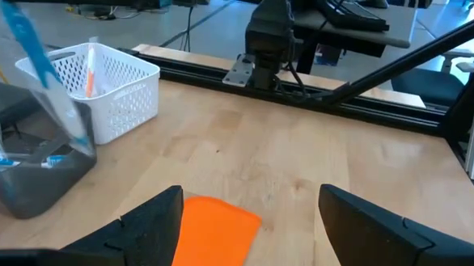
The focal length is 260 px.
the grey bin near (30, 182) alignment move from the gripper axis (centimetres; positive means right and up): -21.5, -7.1
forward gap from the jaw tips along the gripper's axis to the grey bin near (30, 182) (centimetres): 14.5
